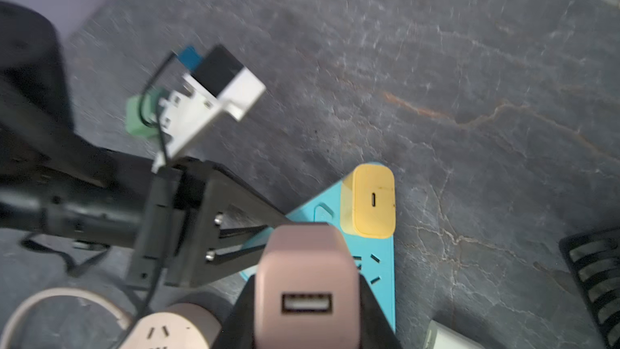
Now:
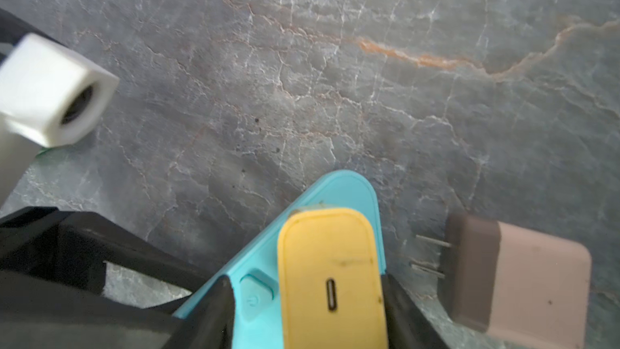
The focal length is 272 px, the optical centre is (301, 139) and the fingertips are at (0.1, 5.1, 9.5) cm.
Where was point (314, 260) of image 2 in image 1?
[368, 183]
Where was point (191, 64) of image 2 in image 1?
[275, 91]
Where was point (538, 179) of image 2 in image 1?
[479, 185]
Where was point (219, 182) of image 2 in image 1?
[286, 166]
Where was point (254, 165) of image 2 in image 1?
[311, 158]
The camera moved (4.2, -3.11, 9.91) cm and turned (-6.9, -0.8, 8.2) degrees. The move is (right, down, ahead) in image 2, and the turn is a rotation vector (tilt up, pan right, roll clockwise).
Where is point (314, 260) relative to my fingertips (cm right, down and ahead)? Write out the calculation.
Same point in image 1: (368, 183)
Lens distortion: small
Corrected for the turn = (368, 183) rotated by (6.9, 0.8, -8.2) degrees = (375, 140)
Parallax in y = 140 - 260 = -120 px
Pixels from centre = 140 - 139 = 1 px
Depth = (focal length * move down - pixels from centre * move ahead) / parallax = (272 * (-3.11) - 1 * 9.91) / (-120) = (-845.92 - 9.91) / (-120) = -855.83 / (-120) = 7.1 cm
Right of the camera: about 0.3 cm
Down from the camera: about 3.0 cm
From the fingertips = (right, down, depth) - fingertips = (0.3, 3.0, 7.1) - (0.1, 5.1, 9.5) = (0.2, -2.1, -2.4) cm
Would the fingertips close on that exact spot? no
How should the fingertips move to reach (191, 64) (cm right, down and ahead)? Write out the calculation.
Same point in image 1: (275, 91)
Lens distortion: small
Corrected for the turn = (275, 91) rotated by (6.9, 0.8, -8.2) degrees = (269, 61)
Parallax in x = 269 - 191 = 78 px
Pixels from centre = 269 - 301 = -32 px
Depth = (focal length * move right - pixels from centre * move ahead) / parallax = (272 * 4.2 - (-32) * 9.91) / 78 = (1142.4 - (-317.12)) / 78 = 1459.52 / 78 = 18.7 cm
Right of the camera: about -7.6 cm
Down from the camera: about -4.8 cm
From the fingertips = (right, down, depth) - fingertips = (-7.6, -4.8, 18.7) - (0.1, 5.1, 9.5) = (-7.7, -9.9, 9.2) cm
Would the fingertips close on that exact spot? no
